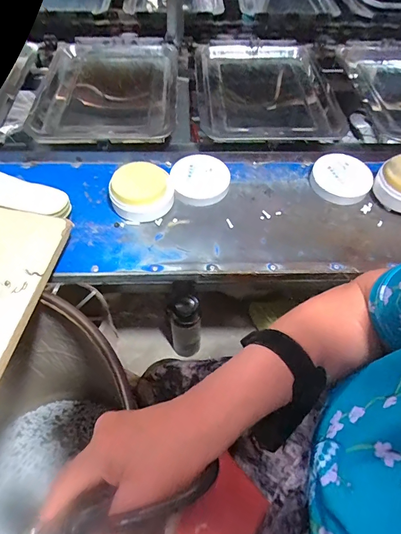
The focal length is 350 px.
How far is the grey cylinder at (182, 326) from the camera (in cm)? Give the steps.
Edge pixels: (182, 297), (187, 357)
Real size ≈ 16.5 cm
Size in pixels = √((187 − 182)² + (357 − 297)²) = 60 px
Distance = focal length × real size ÷ size in pixels = 350 × 16.5 ÷ 60 = 96.2 cm
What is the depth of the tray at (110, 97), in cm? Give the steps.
Edge pixels: (28, 114), (176, 114)
Real size ≈ 31.3 cm
Size in pixels = 176 − 28 = 148 px
Distance = focal length × real size ÷ size in pixels = 350 × 31.3 ÷ 148 = 74.0 cm
